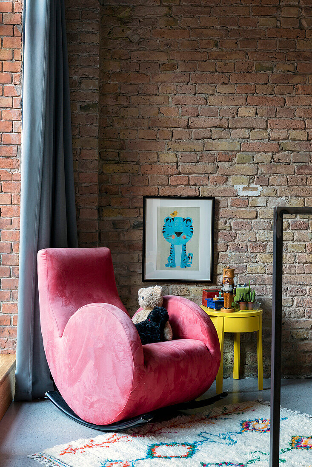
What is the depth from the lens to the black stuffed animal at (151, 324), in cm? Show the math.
Edge pixels: (156, 306), (156, 342)
Real size parallel to the image plane ≈ 20.1 cm
Size in the image = 342 − 306 = 36 px
Focal length ≈ 390 px
Depth = focal length × real size / size in the image = 390 × 20.1 / 36 = 217.8 cm
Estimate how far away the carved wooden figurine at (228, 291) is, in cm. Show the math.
Edge pixels: (228, 265), (227, 312)
Real size parallel to the image plane ≈ 31.5 cm
Size in the image = √((228 − 227)² + (312 − 265)²) = 47 px
Depth = focal length × real size / size in the image = 390 × 31.5 / 47 = 261.4 cm
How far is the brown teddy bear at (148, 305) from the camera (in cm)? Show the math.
Edge pixels: (156, 285), (169, 340)
Real size parallel to the image plane ≈ 34.4 cm
Size in the image = √((169 − 156)² + (340 − 285)²) = 57 px
Depth = focal length × real size / size in the image = 390 × 34.4 / 57 = 235.4 cm
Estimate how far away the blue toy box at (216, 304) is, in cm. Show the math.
Edge pixels: (206, 303), (223, 303)
Real size parallel to the image plane ≈ 11.4 cm
Size in the image = 223 − 206 = 17 px
Depth = focal length × real size / size in the image = 390 × 11.4 / 17 = 261.5 cm
